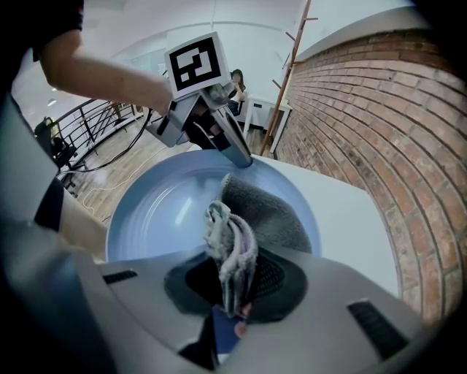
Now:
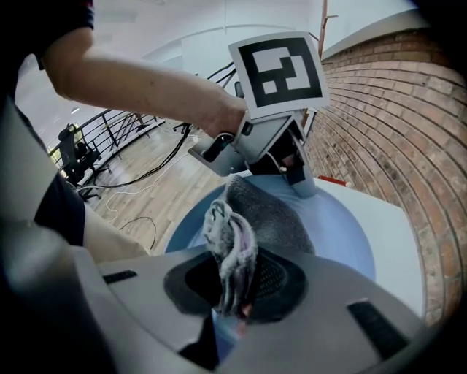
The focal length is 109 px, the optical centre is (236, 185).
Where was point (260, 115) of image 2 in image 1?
[179, 95]
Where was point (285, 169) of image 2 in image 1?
[212, 137]
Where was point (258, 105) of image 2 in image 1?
[178, 89]
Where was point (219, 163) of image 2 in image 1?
[167, 137]
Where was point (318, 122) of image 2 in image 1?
[292, 119]
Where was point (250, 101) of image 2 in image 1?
[174, 88]
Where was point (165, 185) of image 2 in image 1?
hidden
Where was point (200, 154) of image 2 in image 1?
[154, 131]
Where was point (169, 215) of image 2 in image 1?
hidden
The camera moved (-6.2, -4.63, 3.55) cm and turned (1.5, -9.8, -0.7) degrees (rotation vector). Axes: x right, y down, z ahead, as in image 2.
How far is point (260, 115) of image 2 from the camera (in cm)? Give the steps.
Match in image 1: (179, 95)
Lens distortion: too large to triangulate
Depth ≈ 7.1 cm
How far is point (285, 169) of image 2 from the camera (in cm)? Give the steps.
Match in image 1: (212, 137)
Lens distortion: small
With the camera's turn undone = (212, 137) rotated by (-1.5, 9.8, 0.7) degrees = (232, 141)
Shift in x = 232 - 285 = -53 px
Pixels from centre = 232 - 236 = -4 px
Depth = (focal length · move right - pixels from centre · move ahead) / shift = (109 · (-6.2) - (-4) · 3.55) / (-53) = (-675.8 - (-14.2)) / (-53) = -661.6 / (-53) = 12.5 cm
